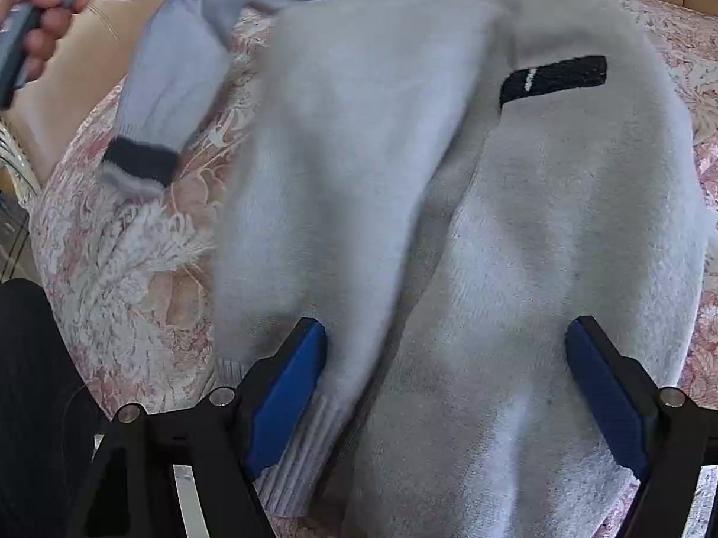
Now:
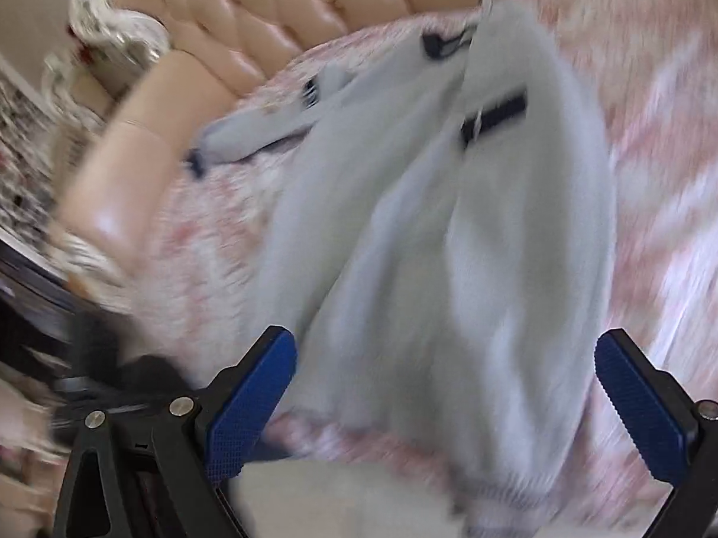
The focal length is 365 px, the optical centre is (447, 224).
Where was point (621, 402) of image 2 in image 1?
on the gripper
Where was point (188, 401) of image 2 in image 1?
on the gripper
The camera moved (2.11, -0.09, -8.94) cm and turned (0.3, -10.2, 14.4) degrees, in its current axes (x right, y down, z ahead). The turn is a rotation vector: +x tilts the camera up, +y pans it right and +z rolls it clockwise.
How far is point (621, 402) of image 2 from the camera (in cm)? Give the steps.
Same point in image 1: it moves with the camera, so can't triangulate
Depth ≈ 8.5 cm
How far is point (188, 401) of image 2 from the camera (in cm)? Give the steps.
Same point in image 1: it moves with the camera, so can't triangulate
Depth ≈ 6.2 cm
